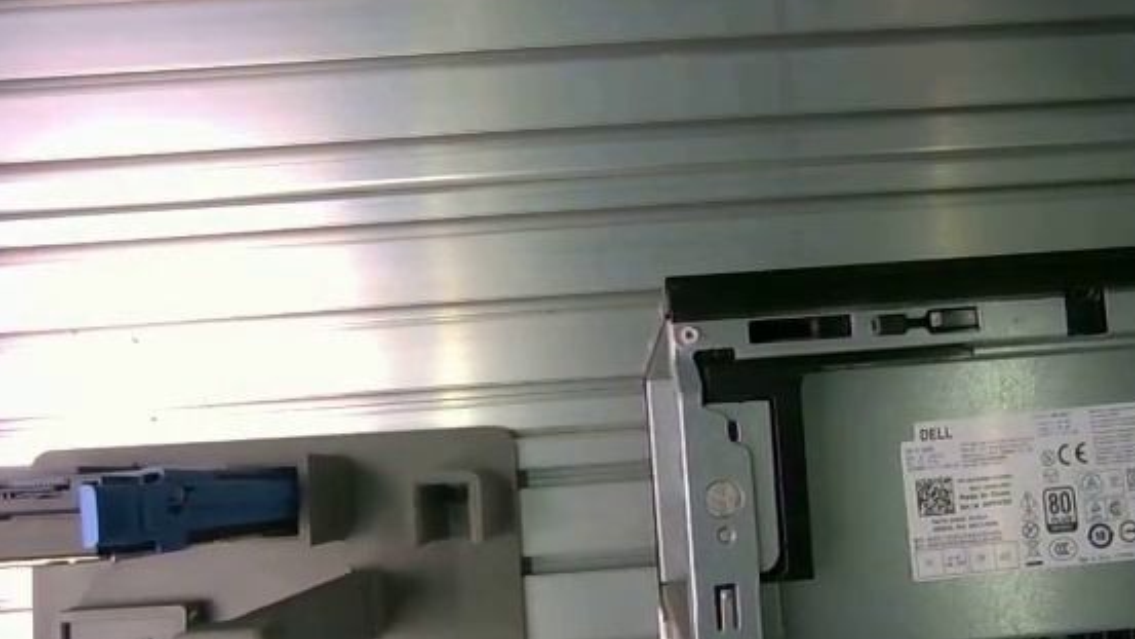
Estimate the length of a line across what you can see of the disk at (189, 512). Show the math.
Physical span: about 2.4 cm
Endpoints: (186, 470), (192, 546)
Span in pixels = sqrt((192 - 186)^2 + (546 - 470)^2) = 76 px
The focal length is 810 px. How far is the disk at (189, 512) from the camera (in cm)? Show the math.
Depth = focal length * physical span / span in pixels = 810 * 2.4 / 76 = 25.6 cm
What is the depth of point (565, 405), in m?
0.375
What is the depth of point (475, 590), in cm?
36.5
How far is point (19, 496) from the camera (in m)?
0.216
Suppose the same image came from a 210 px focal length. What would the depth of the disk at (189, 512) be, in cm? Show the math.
Depth = focal length * physical span / span in pixels = 210 * 2.4 / 76 = 6.6 cm
